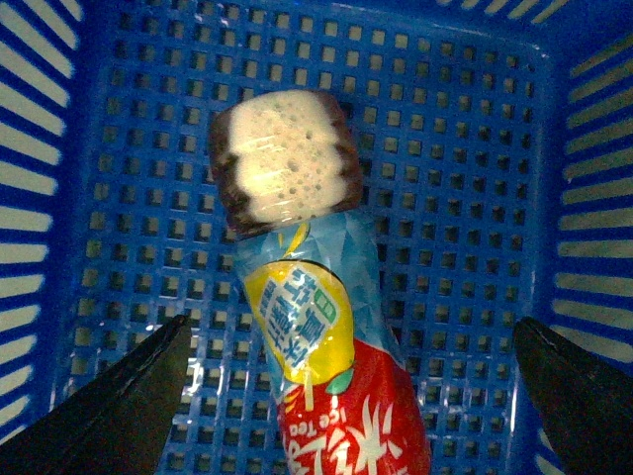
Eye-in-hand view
(1) Estimate the distance between the camera and the drink located at 336,397. No need to be exact.
Solution: 156 mm, roughly.
(2) Taking depth into account, what's the distance between the drink located at 336,397 and the blue plastic basket located at 465,148? No need to be exact.
Solution: Straight line: 159 mm.
(3) what is distance of the blue plastic basket located at 465,148 to the camera
No need to be exact.
Solution: The blue plastic basket located at 465,148 sits about 230 mm away.
(4) Next, the distance between the spot at 465,262 and the spot at 261,47. No need to be exact.
Solution: Roughly 168 mm in a straight line.
(5) The spot at 438,408 — depth? No need to be exact.
Solution: Depth: 224 mm.
(6) I'd like the distance from the camera to the spot at 575,438. No need to be exact.
Solution: Looks like 79 mm.
